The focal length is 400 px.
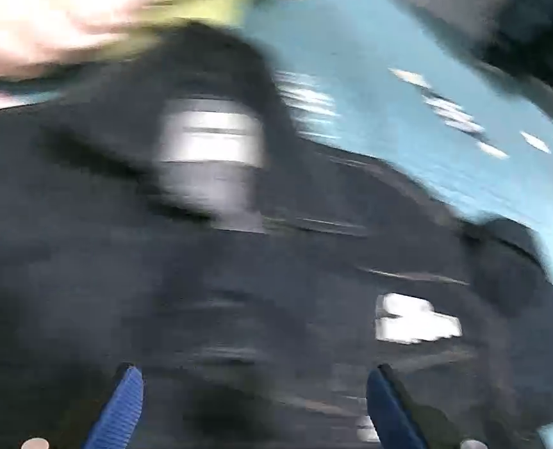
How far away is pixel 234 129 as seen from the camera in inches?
10.36

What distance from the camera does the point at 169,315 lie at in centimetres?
18.4

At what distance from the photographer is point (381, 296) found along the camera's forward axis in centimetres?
23.1

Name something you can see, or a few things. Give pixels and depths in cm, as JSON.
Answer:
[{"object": "small white label", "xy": [414, 319], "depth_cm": 22.7}, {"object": "blue-green cloth-covered worktop", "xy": [383, 68], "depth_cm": 45.1}]

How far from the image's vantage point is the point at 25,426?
0.13 metres

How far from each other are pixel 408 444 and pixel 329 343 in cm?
12.8

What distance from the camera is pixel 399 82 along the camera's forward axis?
17.49 inches

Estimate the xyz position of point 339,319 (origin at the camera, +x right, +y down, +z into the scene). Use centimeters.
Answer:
(3.5, 5.2, 21.2)

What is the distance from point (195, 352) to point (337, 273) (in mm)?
99

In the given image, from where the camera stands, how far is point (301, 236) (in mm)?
242

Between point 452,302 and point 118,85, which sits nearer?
point 118,85

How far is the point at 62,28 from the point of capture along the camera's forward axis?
0.19 m

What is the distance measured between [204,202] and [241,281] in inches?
1.96

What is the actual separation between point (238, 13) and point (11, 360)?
40.1cm

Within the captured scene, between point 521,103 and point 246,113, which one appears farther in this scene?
point 521,103

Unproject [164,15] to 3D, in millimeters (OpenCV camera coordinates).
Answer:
(-85, -167, 270)

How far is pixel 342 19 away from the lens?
20.02 inches

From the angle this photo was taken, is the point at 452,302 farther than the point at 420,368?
Yes
